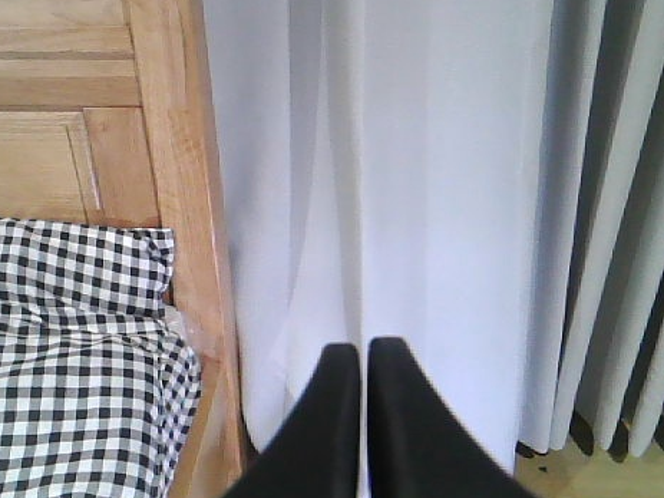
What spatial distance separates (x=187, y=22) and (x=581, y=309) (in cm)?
73.9

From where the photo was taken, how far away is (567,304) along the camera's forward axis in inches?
44.40

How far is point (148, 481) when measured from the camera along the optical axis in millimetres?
651

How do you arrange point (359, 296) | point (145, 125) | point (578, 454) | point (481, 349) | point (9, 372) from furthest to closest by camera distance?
1. point (578, 454)
2. point (481, 349)
3. point (359, 296)
4. point (145, 125)
5. point (9, 372)

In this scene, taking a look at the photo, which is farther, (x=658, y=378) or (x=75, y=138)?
(x=658, y=378)

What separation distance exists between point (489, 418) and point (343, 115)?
19.69 inches

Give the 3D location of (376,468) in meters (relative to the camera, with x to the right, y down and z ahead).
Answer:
(0.006, 0.031, 0.101)

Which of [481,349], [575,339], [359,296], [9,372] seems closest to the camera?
[9,372]

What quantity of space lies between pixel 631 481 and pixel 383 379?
1329 mm

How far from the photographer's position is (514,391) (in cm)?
102.1

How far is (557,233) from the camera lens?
1.033 m

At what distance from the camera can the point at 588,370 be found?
1248 mm

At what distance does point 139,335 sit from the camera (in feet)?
2.578

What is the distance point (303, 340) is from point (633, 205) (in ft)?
1.780

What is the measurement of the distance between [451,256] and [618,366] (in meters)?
0.437

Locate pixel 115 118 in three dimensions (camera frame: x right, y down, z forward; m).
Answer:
(-0.234, -0.142, 0.775)

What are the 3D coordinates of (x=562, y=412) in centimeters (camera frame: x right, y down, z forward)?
(39.9, 28.2, 123.2)

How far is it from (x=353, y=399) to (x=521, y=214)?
2.783 feet

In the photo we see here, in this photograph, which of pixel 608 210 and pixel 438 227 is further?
pixel 608 210

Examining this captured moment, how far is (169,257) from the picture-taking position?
84.4 cm

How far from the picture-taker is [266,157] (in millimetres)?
914

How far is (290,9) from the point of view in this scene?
85.1 cm

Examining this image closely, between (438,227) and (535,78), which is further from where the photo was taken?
(438,227)
